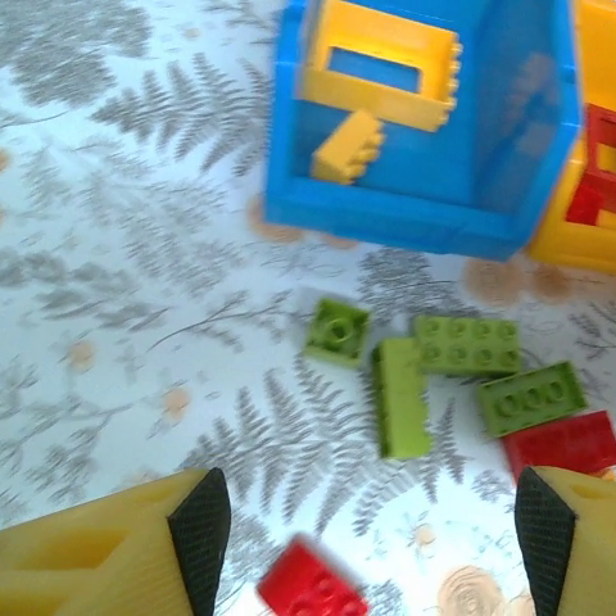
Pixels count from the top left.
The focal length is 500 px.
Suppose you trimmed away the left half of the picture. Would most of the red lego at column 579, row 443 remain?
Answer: yes
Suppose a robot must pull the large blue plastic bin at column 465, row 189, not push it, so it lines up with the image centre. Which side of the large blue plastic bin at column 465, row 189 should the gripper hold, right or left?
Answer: left
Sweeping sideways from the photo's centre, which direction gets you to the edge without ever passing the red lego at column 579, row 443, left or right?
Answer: left
